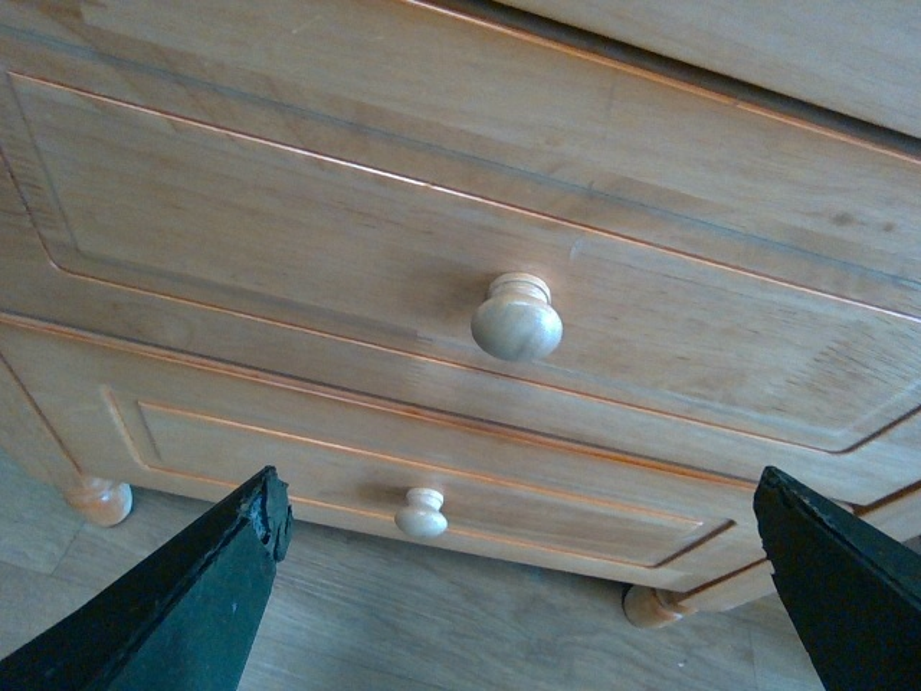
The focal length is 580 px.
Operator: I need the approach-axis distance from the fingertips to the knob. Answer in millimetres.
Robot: 62 mm
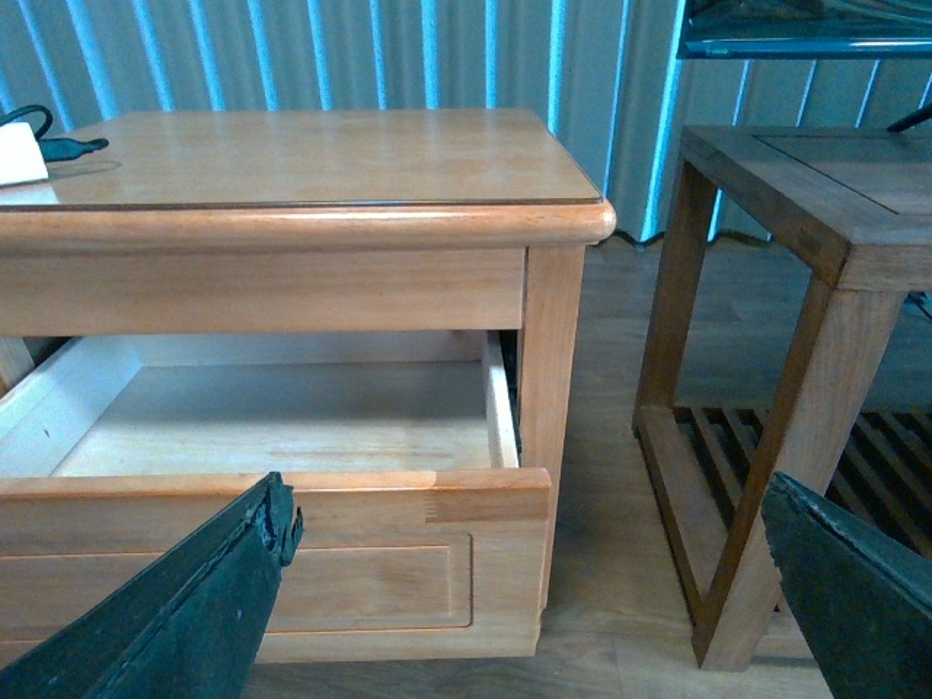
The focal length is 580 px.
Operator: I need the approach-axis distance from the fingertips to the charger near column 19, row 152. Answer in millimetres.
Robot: 316 mm
